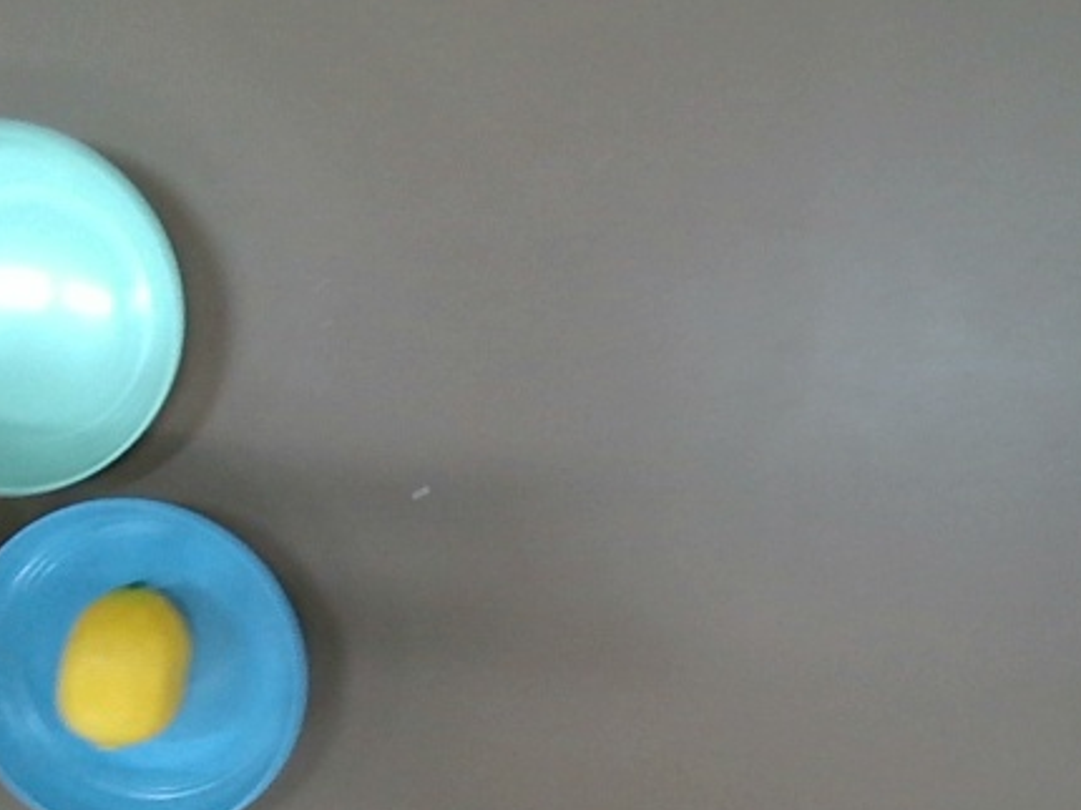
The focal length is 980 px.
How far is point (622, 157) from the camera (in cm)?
53.9
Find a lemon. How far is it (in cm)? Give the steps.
Position in the image: (124, 665)
Endpoints: (111, 747), (138, 586)
Apparent size = sqrt((138 - 111)^2 + (747 - 586)^2) = 163 px
Physical size ≈ 8.9 cm
Distance = focal length * physical size / apparent size = 980 * 8.9 / 163 = 53.5 cm
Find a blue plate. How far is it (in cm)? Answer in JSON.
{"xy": [245, 652], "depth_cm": 56.6}
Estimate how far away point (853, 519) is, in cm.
55.6
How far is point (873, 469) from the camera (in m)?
0.552
